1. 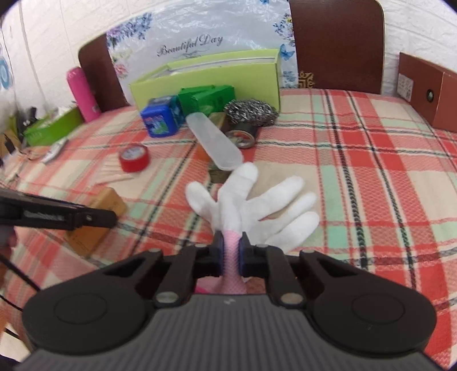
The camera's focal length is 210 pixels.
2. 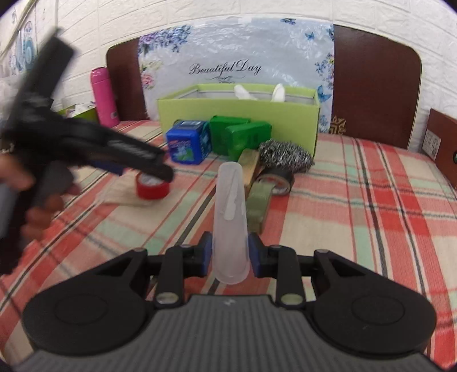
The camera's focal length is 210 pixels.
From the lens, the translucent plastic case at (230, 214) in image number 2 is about 144 millimetres away.
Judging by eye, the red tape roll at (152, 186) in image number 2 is 250 millimetres from the camera.
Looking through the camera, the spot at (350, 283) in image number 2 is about 58 millimetres away.
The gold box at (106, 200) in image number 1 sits 200 millimetres from the camera.
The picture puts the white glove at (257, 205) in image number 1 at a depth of 186 millimetres.
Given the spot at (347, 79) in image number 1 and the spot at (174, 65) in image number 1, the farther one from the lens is the spot at (174, 65) in image number 1.
